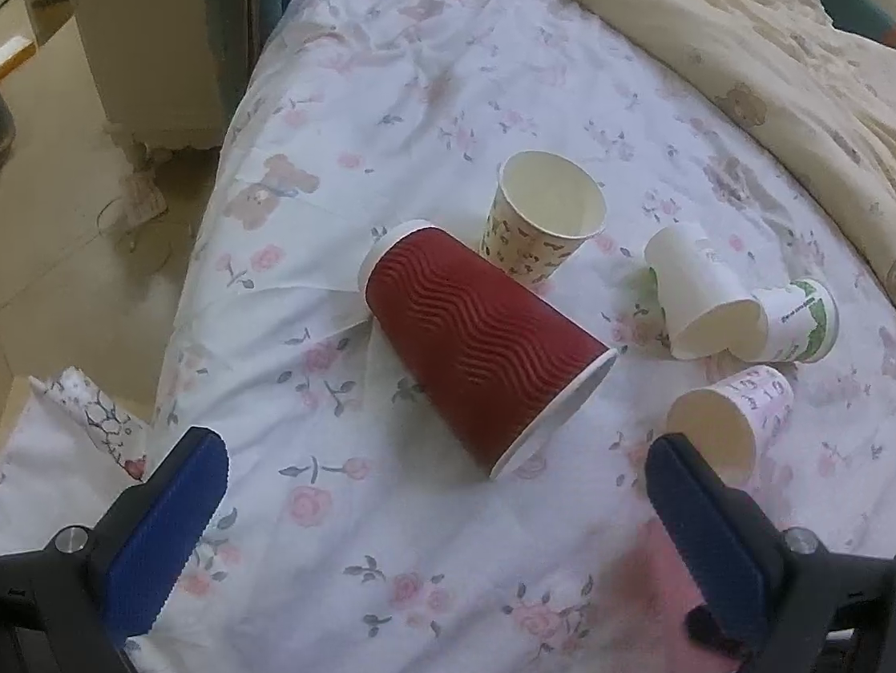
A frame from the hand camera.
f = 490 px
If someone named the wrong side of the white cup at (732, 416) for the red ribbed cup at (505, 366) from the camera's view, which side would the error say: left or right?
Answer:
right
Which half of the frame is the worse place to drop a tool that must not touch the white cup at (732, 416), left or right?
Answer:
right
